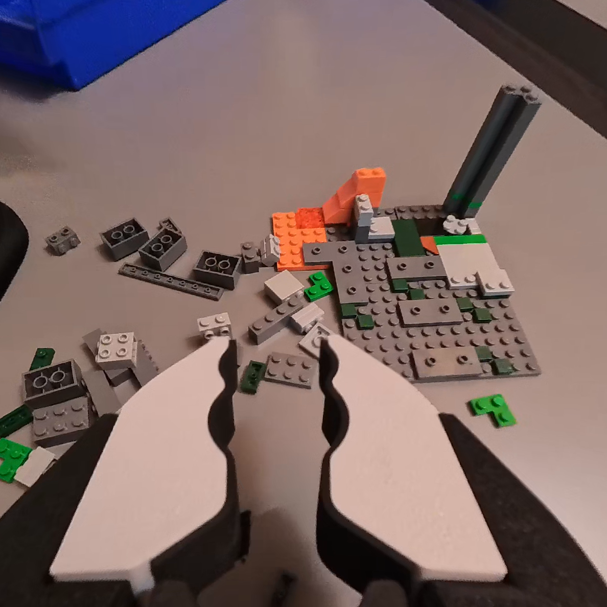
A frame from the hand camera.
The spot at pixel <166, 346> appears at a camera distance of 214 millimetres.
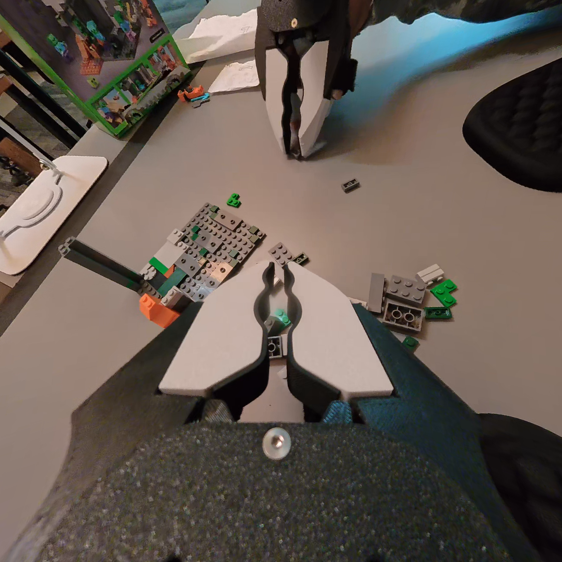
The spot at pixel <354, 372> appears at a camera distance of 68 millimetres.
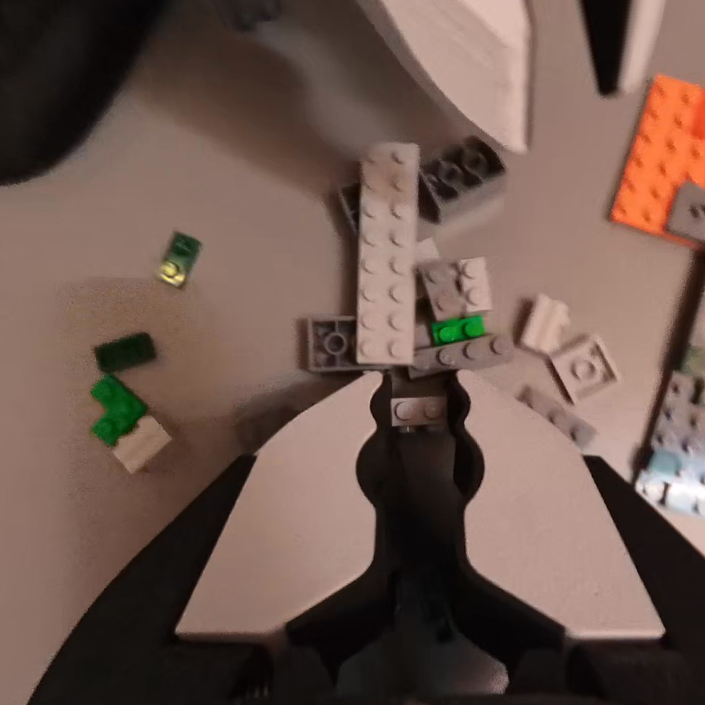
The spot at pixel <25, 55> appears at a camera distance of 160 millimetres.
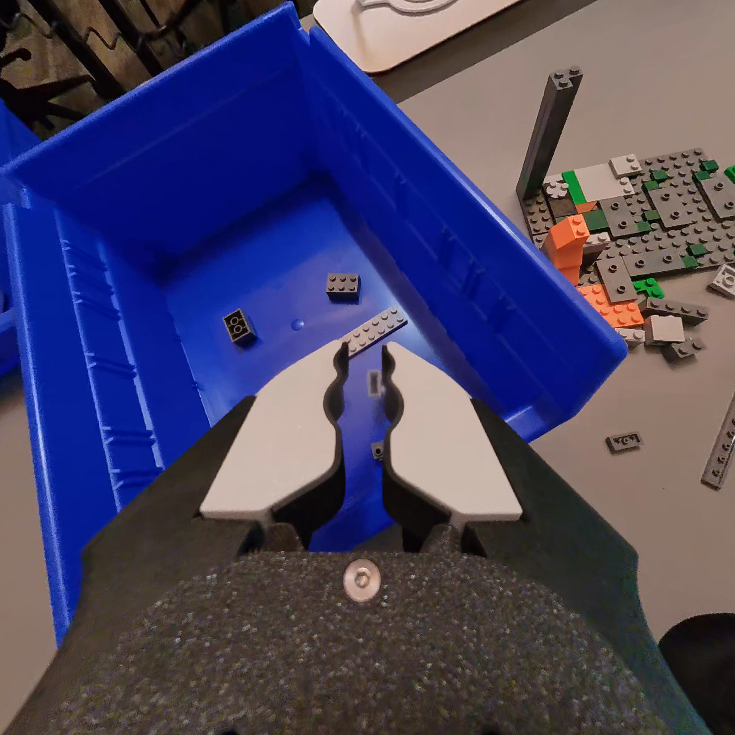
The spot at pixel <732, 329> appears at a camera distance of 190 millimetres.
